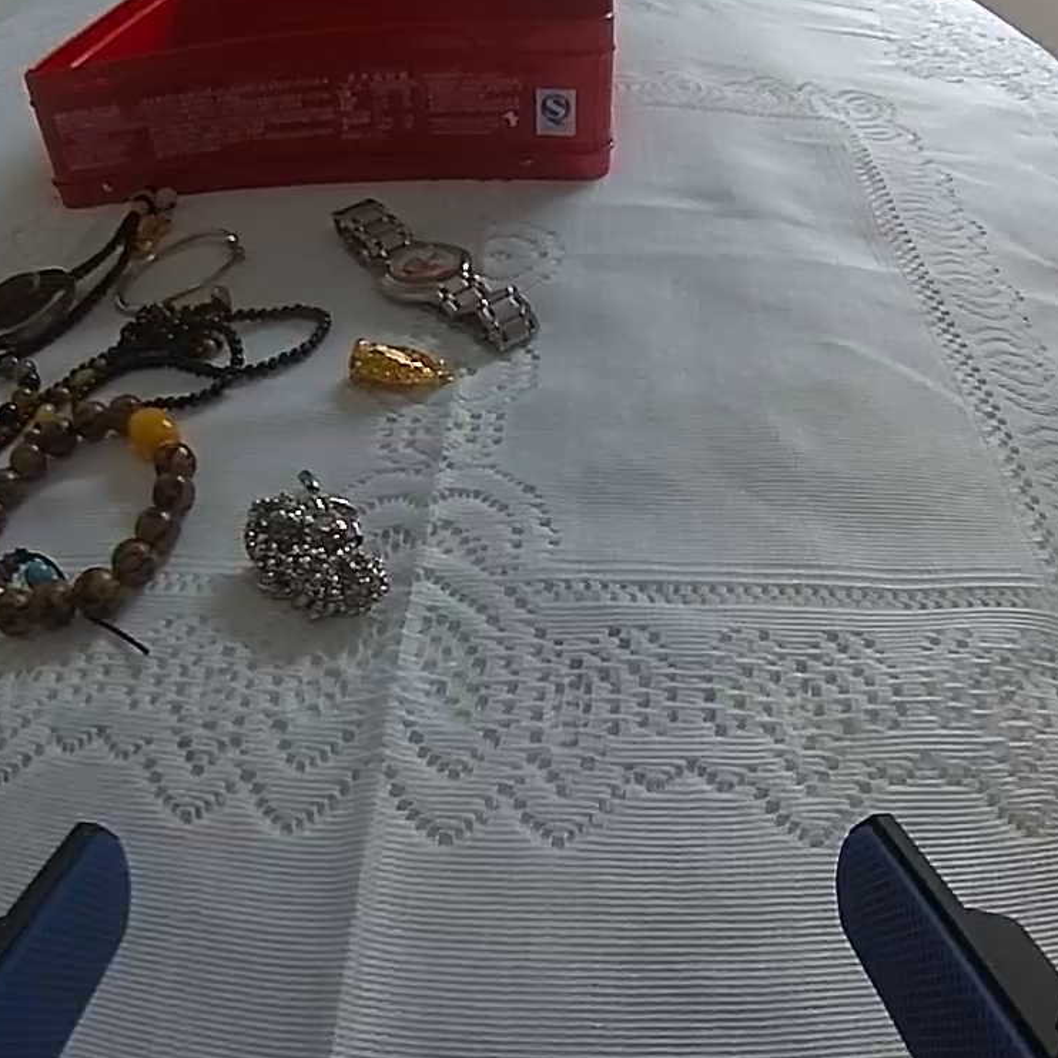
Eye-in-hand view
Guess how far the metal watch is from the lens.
About 264 millimeters.
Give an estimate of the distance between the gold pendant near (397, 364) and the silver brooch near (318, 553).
About 72 millimeters.
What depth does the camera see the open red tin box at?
About 295 millimeters.
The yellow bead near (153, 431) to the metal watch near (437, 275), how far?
About 102 millimeters.
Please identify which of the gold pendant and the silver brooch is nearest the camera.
The silver brooch.
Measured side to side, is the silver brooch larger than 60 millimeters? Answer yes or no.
No.
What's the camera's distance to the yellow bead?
About 221 millimeters.
